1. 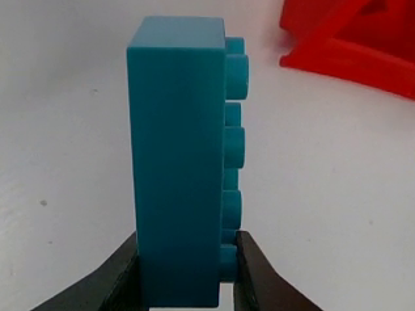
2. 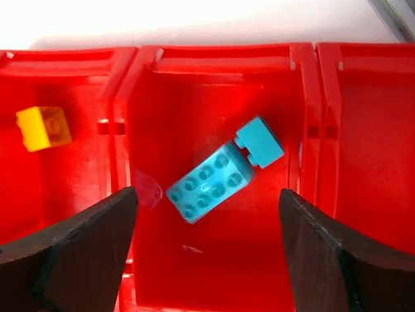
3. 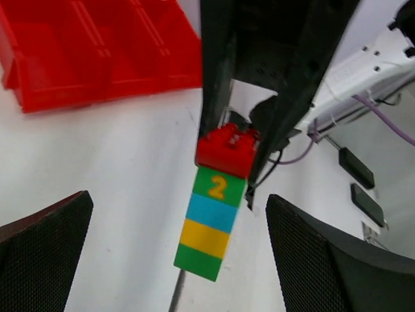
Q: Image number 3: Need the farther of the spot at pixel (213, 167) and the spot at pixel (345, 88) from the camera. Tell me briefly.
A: The spot at pixel (345, 88) is the more distant one.
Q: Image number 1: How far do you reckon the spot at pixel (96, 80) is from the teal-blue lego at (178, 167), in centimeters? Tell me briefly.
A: The distance is about 17.2 centimetres.
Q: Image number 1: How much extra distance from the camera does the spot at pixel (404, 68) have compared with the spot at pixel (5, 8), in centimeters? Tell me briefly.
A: My estimate is 7.3 centimetres.
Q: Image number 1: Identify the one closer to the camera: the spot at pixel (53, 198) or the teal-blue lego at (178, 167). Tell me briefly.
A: The teal-blue lego at (178, 167).
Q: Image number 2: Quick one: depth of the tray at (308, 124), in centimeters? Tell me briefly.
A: Somewhere near 17.6 centimetres.
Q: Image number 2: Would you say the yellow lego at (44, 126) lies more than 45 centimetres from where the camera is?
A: nope
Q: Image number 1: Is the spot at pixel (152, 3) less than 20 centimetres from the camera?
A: nope
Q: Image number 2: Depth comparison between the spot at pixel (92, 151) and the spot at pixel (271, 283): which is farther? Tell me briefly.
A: The spot at pixel (92, 151) sits farther back.
